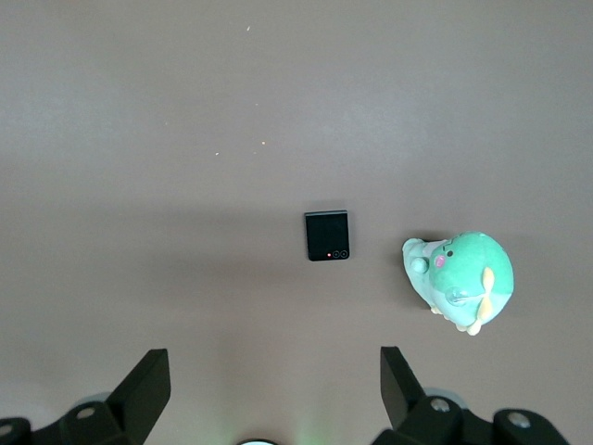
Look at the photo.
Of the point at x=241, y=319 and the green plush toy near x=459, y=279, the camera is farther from the point at x=241, y=319.
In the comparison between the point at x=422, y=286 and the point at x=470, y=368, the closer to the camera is the point at x=422, y=286.
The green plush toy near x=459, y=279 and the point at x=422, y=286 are 11 cm apart.
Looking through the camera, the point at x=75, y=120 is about 61 cm away.
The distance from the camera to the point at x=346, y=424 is 68 cm.
